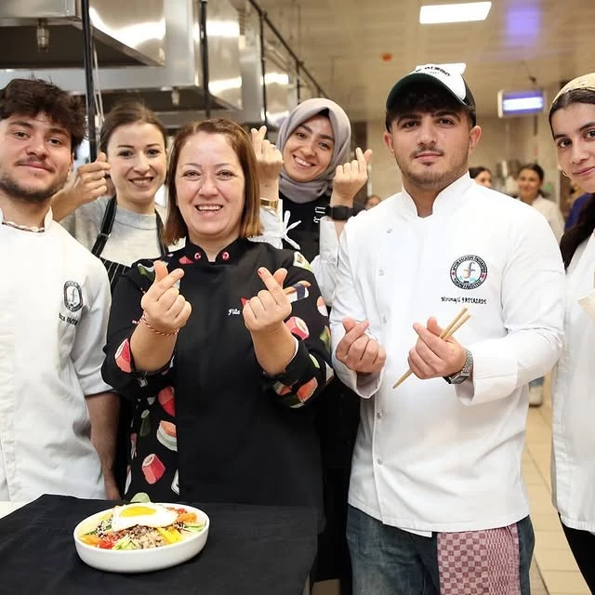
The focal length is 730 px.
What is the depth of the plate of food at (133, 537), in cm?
110.4
